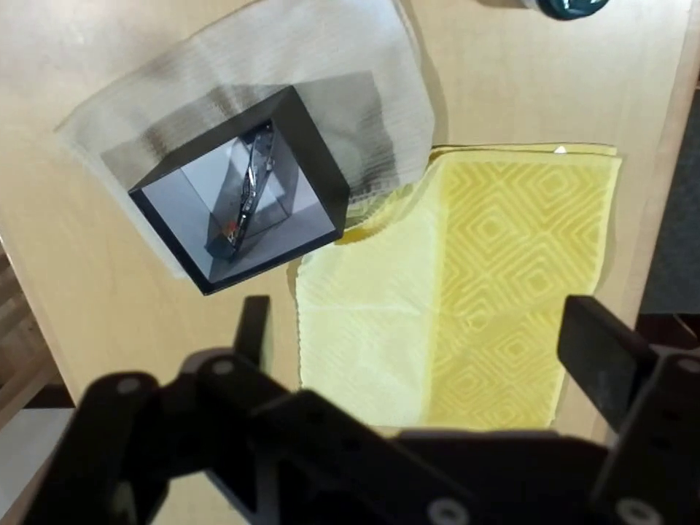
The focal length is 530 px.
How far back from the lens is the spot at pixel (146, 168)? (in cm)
55.7 centimeters
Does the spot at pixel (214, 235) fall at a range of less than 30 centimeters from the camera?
no
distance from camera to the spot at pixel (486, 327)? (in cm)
63.7 centimeters
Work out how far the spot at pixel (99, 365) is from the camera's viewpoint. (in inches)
28.2 inches
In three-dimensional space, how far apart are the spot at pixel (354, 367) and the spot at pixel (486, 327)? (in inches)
6.8 inches
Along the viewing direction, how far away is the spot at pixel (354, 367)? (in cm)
68.6 centimeters
